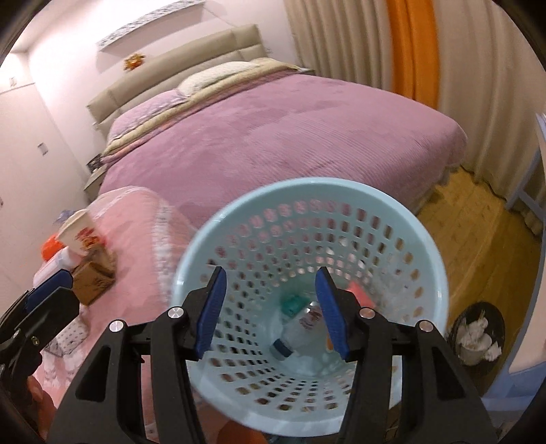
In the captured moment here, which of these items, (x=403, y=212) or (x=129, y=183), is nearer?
(x=403, y=212)

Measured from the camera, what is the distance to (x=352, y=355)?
0.062 m

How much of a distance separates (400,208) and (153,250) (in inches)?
11.52

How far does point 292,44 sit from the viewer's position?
6.068ft

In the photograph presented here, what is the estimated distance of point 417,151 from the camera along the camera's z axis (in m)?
0.553

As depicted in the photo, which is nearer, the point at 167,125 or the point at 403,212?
the point at 403,212

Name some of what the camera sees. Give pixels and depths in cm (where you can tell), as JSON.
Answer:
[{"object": "light blue perforated waste basket", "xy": [403, 218], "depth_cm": 19.7}, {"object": "plastic bottle", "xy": [297, 331]}]

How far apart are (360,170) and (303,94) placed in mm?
760

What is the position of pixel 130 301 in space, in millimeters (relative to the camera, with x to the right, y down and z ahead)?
(-161, 89, 185)

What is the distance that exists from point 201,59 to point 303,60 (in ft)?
3.939

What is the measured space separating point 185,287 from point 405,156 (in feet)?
2.204

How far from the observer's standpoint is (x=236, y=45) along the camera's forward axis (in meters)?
1.563

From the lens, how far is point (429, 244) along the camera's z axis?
169mm

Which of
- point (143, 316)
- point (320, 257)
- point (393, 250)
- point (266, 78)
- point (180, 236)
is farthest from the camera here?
point (266, 78)

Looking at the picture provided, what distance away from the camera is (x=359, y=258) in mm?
304

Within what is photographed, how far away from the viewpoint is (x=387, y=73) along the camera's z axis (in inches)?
45.48

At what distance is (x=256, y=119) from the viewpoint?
88.4 centimetres

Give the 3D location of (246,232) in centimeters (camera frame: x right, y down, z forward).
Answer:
(-3.6, 1.3, 28.1)
